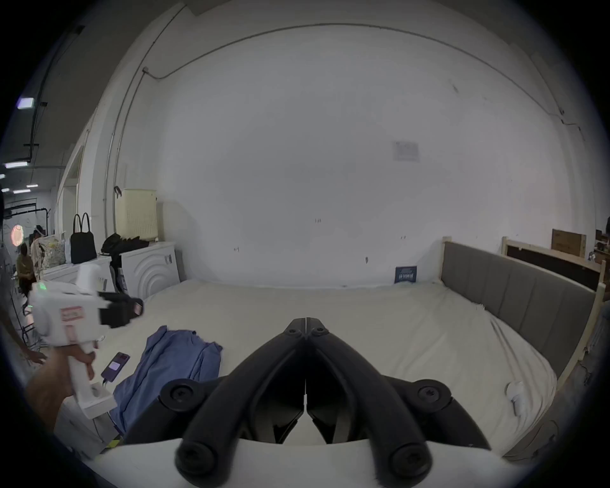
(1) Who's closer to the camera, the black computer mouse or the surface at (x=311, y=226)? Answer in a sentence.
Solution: I don't see any black computer mouse in this image.
(2) From where this photo was taken, how far away is the blue shirt in centimeters? Answer in a sentence.
Solution: The distance from the camera to the blue shirt is 46.0 centimetres.
